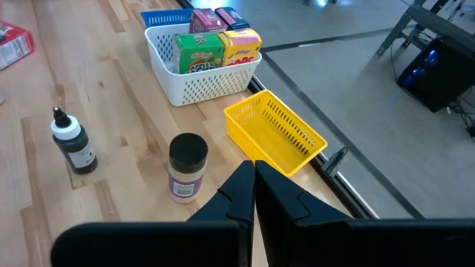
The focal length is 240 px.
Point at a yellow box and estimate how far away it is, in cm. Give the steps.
Position in the image: (241, 40)
Endpoints: (238, 30), (243, 62)
Size in the image = √((243 − 238)² + (62 − 30)²) = 32 px
Actual size ≈ 5.5 cm
Distance from the camera = focal length × actual size ÷ size in the image = 240 × 5.5 ÷ 32 = 41.2 cm
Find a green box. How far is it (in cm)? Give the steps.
Position in the image: (198, 48)
Endpoints: (174, 54), (223, 52)
Size in the image = √((223 − 174)² + (54 − 52)²) = 49 px
Actual size ≈ 7.9 cm
Distance from the camera = focal length × actual size ÷ size in the image = 240 × 7.9 ÷ 49 = 38.7 cm
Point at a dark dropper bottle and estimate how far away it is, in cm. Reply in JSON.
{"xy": [70, 134], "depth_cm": 28.0}
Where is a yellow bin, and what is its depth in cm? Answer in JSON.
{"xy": [277, 140], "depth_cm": 45.4}
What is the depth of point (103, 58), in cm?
49.8
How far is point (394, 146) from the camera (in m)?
1.74
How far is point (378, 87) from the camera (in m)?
2.17
